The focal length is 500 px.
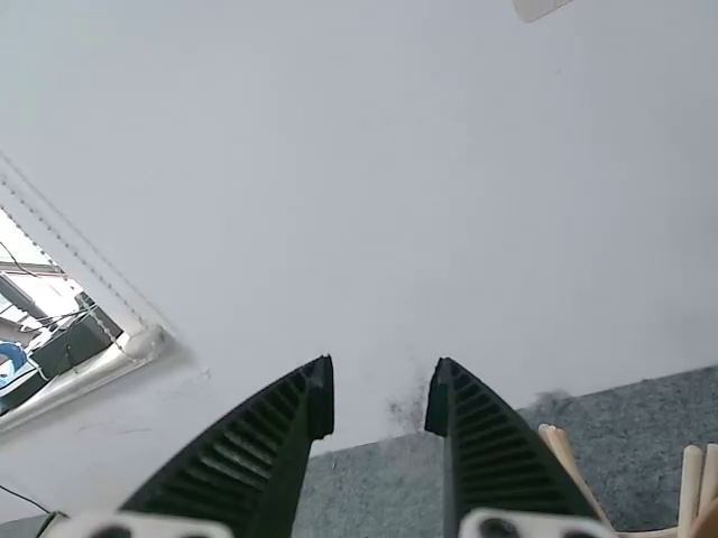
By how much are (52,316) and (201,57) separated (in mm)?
647

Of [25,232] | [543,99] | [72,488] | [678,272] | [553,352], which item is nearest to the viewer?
[543,99]

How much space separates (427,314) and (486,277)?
7.3cm

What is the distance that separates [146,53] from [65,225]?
239 millimetres

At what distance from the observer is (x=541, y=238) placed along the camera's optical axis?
0.423 metres

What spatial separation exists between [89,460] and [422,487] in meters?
0.626

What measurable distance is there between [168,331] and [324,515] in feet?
0.943

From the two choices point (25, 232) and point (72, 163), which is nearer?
point (72, 163)

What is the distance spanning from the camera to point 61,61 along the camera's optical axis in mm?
443

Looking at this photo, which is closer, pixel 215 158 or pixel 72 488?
pixel 215 158

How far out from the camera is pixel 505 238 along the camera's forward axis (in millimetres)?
431

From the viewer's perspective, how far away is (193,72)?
418mm

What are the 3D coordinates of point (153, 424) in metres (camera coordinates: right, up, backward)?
(-0.318, -0.227, -0.744)

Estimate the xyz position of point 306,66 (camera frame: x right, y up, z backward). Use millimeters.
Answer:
(-49, 156, -391)

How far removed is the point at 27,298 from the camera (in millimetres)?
841

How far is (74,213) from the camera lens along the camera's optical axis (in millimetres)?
541

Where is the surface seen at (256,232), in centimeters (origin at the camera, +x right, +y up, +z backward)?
(-11.2, 3.6, -49.5)

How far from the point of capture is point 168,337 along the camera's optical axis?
620mm

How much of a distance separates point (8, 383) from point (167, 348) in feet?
1.280

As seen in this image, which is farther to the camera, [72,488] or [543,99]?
[72,488]

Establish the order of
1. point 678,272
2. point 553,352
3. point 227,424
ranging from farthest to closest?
1. point 553,352
2. point 678,272
3. point 227,424

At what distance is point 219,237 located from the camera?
1.674 feet

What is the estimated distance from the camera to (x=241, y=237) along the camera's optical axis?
503mm
